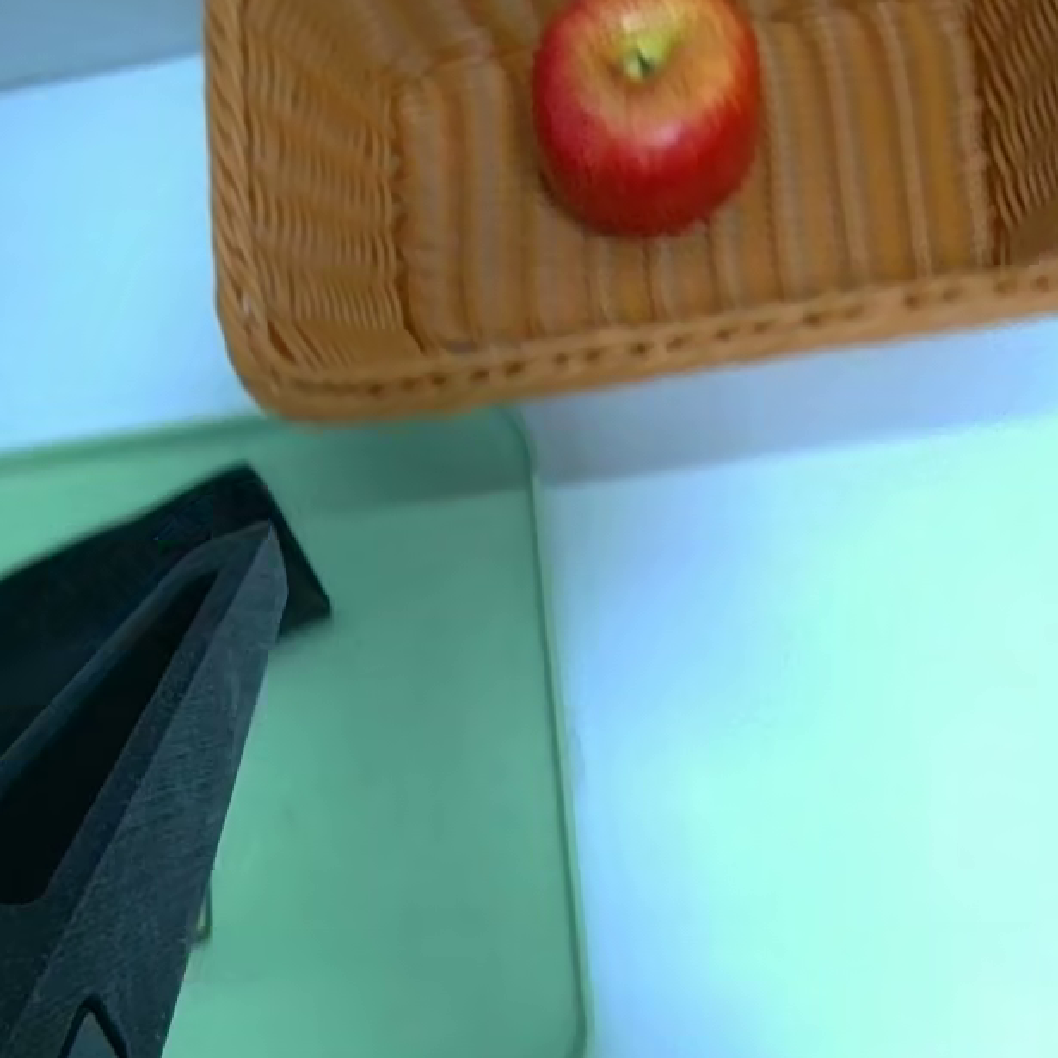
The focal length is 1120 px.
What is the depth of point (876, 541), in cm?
40.3
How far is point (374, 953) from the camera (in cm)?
40.4
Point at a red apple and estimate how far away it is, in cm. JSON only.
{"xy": [647, 55], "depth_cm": 35.8}
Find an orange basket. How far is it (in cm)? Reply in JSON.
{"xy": [969, 190], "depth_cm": 39.7}
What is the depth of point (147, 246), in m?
0.459
